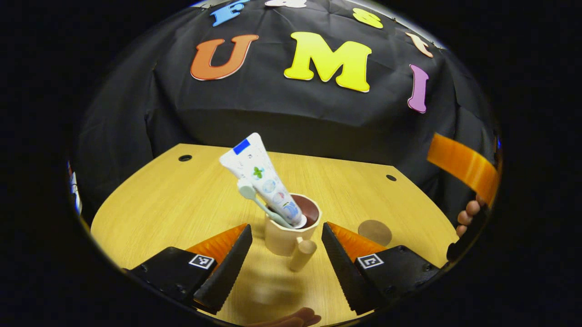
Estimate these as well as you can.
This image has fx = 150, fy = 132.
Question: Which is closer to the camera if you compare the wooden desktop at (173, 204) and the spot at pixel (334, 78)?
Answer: the wooden desktop at (173, 204)

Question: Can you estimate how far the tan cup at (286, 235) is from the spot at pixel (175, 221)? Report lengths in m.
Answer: about 0.223 m

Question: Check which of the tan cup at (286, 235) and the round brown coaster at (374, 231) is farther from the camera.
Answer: the round brown coaster

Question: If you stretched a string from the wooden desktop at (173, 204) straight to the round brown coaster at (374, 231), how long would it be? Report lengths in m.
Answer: about 0.453 m

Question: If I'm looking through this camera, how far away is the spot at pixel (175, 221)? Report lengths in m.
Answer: about 0.198 m

